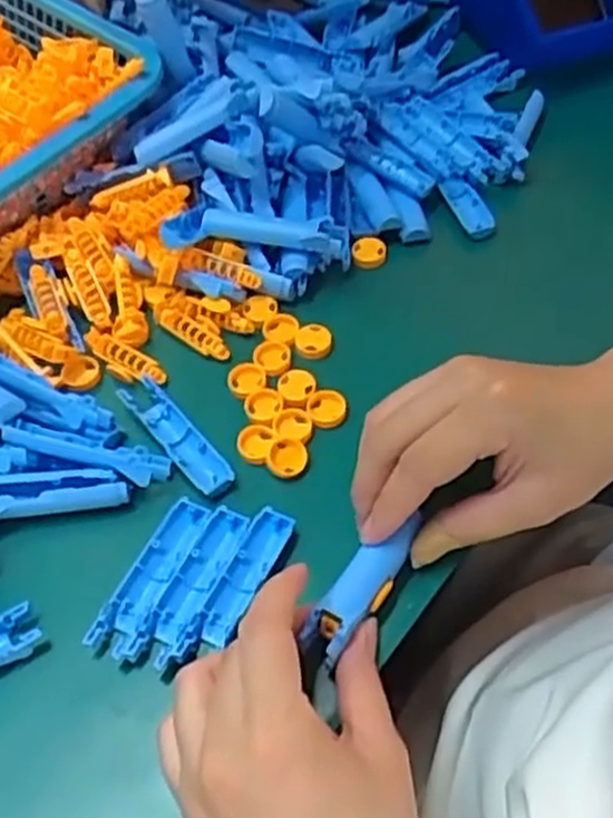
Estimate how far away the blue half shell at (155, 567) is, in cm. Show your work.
Edge pixels: (201, 504), (97, 653)
Real size ~ 8.2 cm
Size in the image = sqrt((201 - 97)**2 + (653 - 504)**2) = 182 px
Focal length ~ 870 px
Distance from the camera = focal length * real size / size in the image = 870 * 8.2 / 182 = 39.2 cm
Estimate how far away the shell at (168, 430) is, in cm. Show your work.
Edge pixels: (120, 385), (219, 498)
Real size ~ 7.5 cm
Size in the image = sqrt((219 - 120)**2 + (498 - 385)**2) = 150 px
Distance from the camera = focal length * real size / size in the image = 870 * 7.5 / 150 = 43.5 cm
